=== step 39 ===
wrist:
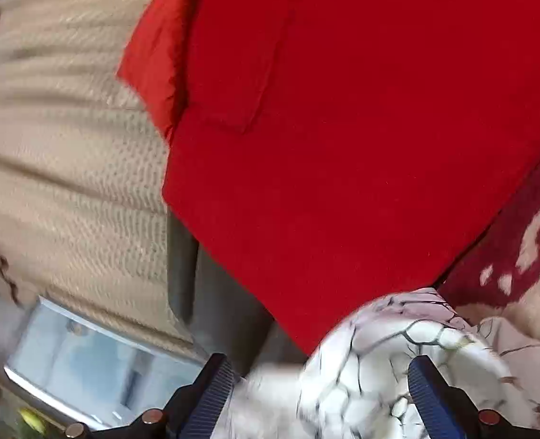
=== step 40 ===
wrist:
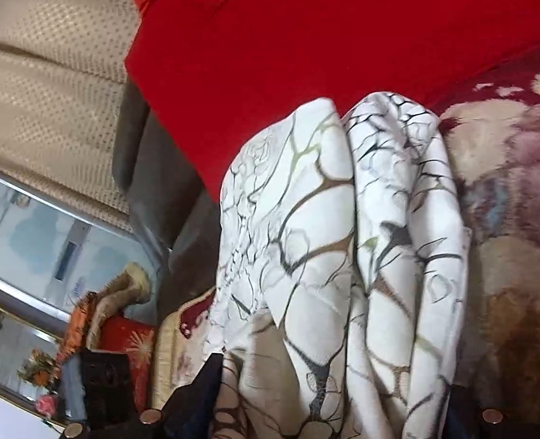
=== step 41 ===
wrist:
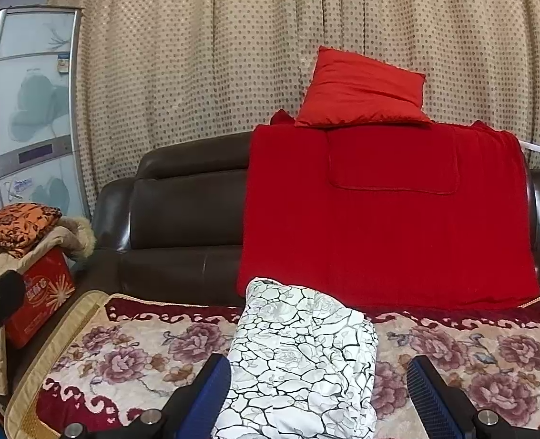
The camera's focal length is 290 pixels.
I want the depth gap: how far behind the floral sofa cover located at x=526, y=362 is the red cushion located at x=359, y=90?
Around 50.3 cm, I think.
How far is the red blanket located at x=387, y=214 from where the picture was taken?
That's 73.1 cm.
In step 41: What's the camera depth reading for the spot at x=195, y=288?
Roughly 80.3 cm from the viewpoint.
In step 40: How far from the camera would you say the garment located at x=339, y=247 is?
Close to 10.5 cm.
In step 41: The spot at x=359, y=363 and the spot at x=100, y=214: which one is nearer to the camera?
The spot at x=359, y=363 sits closer.
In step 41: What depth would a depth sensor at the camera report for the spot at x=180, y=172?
It's 95.9 cm away.
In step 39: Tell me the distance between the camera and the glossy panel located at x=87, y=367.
Around 103.7 cm.
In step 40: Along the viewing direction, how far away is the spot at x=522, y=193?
The depth is 10.1 cm.
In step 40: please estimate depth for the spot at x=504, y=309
Estimated at 8.4 cm.
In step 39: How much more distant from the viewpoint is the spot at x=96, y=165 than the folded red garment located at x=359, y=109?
Estimated 52.9 cm.
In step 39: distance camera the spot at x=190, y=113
It's roughly 51.3 cm from the lens.
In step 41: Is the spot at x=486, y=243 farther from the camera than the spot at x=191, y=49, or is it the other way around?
Looks like the spot at x=191, y=49.
